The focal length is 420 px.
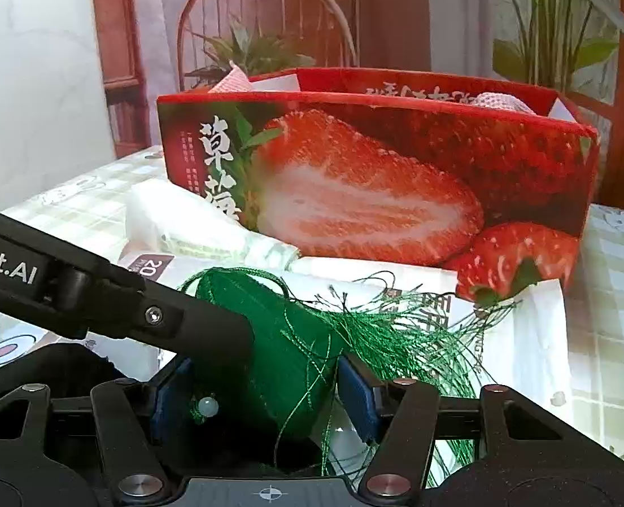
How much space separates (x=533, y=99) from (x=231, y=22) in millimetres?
560

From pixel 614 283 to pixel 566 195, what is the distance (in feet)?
0.51

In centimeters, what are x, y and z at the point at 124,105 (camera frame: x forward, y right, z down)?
(96.4, -47.3, -38.5)

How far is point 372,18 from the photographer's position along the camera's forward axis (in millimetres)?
573

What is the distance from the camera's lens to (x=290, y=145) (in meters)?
0.27

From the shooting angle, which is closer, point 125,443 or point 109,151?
point 125,443

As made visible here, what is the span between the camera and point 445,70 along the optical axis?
1.878ft

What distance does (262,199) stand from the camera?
0.30 metres

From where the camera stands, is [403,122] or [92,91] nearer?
[403,122]

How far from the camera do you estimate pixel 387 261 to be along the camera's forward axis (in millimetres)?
272

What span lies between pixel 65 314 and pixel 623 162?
66.6cm

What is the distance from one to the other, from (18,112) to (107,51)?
1.087 feet

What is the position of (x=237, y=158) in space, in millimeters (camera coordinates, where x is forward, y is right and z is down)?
(295, -53, -68)

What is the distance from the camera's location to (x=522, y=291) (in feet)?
0.74

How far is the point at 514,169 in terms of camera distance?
20.8cm

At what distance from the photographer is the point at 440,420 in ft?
0.28

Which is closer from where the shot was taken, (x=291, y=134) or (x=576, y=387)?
(x=576, y=387)

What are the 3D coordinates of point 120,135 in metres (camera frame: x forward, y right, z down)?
(1.026, -0.510, -0.321)

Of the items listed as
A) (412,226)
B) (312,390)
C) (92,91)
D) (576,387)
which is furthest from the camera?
(92,91)

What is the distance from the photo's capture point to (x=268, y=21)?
653 mm

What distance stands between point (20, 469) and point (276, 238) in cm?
26.4

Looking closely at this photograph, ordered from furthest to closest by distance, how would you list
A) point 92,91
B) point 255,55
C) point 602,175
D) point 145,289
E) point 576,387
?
point 92,91, point 255,55, point 602,175, point 576,387, point 145,289

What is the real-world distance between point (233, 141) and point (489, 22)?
0.46 m
